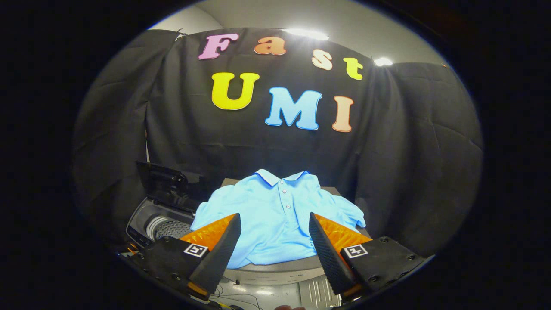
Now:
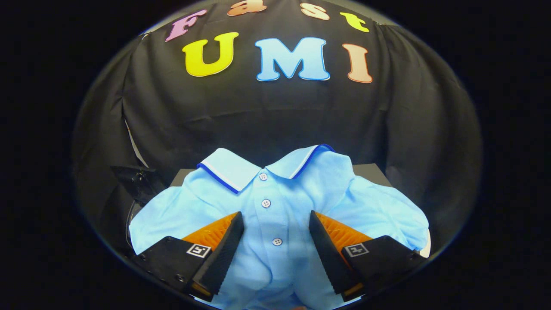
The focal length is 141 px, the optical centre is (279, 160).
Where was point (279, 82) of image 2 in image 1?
[281, 127]
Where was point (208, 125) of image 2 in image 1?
[219, 150]
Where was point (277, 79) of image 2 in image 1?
[280, 125]
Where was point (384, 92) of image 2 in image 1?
[361, 138]
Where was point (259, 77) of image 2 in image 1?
[267, 121]
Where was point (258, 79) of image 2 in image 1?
[266, 122]
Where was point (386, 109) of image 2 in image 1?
[360, 152]
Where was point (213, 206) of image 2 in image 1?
[255, 195]
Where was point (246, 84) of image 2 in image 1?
[256, 124]
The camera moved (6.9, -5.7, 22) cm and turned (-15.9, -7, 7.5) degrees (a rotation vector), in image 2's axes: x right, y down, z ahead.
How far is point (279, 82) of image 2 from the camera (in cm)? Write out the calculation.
In image 1: (281, 127)
Lens distortion: too large to triangulate
Depth by eye ~ 58.4 cm
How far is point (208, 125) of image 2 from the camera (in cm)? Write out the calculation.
In image 1: (219, 150)
Lens distortion: too large to triangulate
Depth by eye ~ 69.3 cm
